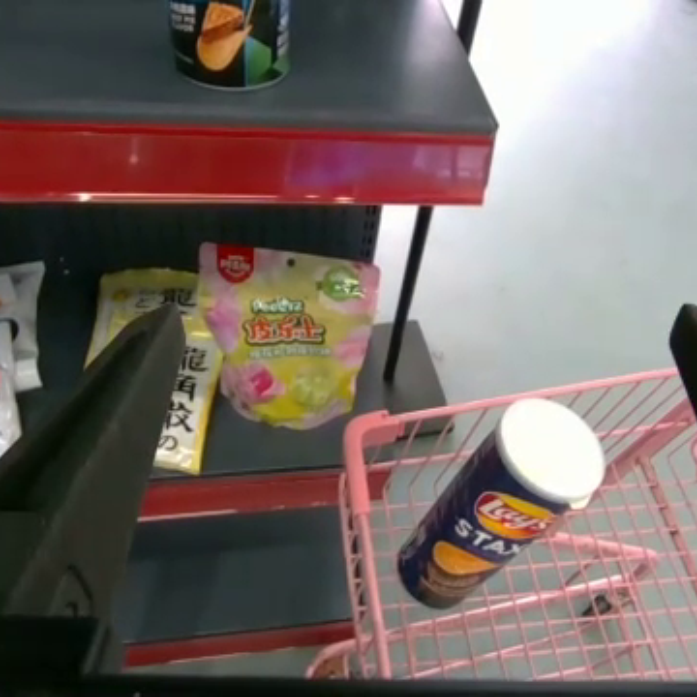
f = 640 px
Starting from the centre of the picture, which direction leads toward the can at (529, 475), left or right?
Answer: right
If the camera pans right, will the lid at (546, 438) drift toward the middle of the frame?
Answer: yes
